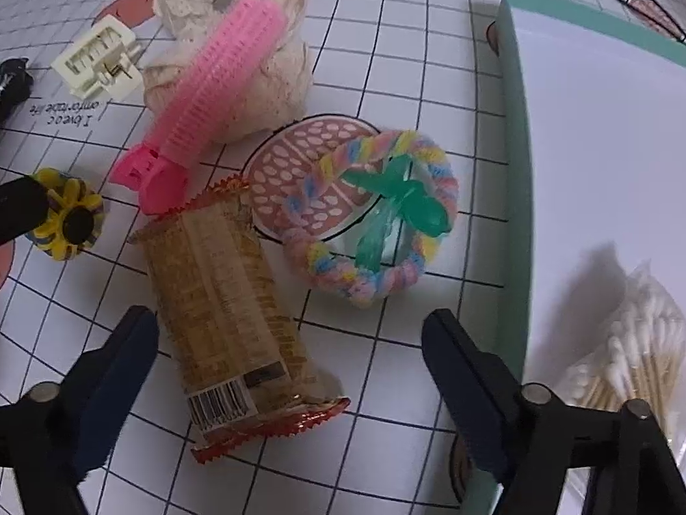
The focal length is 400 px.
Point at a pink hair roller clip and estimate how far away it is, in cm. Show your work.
Location: (201, 95)
Edge pixels: (176, 83), (227, 121)
Size in pixels = sqrt((227 - 176)**2 + (121 - 83)**2) = 64 px
Actual size ~ 2.8 cm
Depth = focal length * actual size / size in pixels = 400 * 2.8 / 64 = 17.5 cm
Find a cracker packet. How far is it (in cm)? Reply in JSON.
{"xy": [234, 316], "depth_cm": 12.7}
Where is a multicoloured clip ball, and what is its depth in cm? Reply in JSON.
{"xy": [68, 215], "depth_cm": 15.5}
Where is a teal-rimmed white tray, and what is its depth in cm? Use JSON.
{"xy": [517, 160], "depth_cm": 14.8}
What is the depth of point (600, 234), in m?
0.139
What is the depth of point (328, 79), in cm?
20.4
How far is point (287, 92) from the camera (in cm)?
18.7
